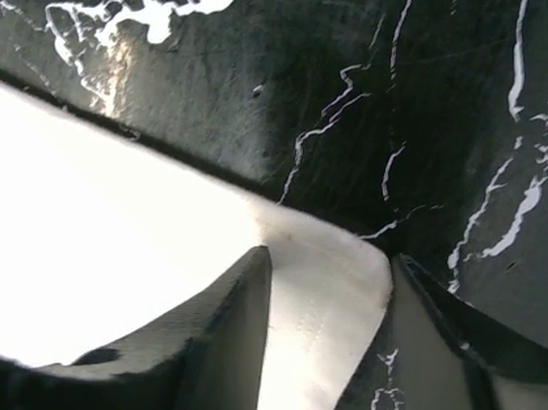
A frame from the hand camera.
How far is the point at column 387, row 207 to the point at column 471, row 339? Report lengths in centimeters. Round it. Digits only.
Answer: 7
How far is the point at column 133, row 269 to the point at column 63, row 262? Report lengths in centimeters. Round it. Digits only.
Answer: 2
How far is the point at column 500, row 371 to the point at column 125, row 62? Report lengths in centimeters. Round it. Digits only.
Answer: 12
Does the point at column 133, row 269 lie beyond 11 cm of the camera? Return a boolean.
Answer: True
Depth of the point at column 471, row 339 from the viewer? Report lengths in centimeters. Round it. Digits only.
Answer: 8
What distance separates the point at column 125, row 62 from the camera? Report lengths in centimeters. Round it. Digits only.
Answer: 15
